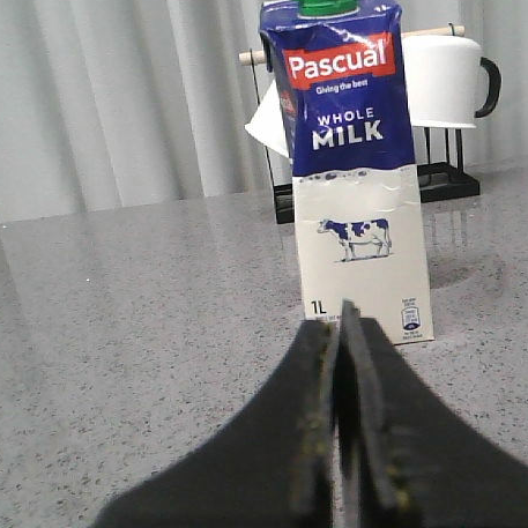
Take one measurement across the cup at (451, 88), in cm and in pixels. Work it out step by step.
Real size ≈ 8.7 cm
Edge pixels: (451, 36), (451, 127)
Size in the image = 127 - 36 = 91 px
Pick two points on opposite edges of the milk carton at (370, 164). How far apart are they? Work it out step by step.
Real size ≈ 6.4 cm
Edge pixels: (293, 173), (414, 160)
Size in the image = √((414 - 293)² + (173 - 160)²) = 122 px
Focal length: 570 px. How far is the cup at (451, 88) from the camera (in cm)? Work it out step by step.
Distance = focal length · real size / size in the image = 570 · 8.7 / 91 = 54.5 cm
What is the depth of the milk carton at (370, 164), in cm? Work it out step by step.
Distance = focal length · real size / size in the image = 570 · 6.4 / 122 = 29.9 cm
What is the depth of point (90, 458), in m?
0.278
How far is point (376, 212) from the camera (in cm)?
30.9
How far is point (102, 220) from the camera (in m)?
0.728
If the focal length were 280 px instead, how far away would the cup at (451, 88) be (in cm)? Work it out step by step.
Distance = focal length · real size / size in the image = 280 · 8.7 / 91 = 26.8 cm
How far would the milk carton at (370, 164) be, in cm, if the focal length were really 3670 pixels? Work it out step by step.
Distance = focal length · real size / size in the image = 3670 · 6.4 / 122 = 192.5 cm
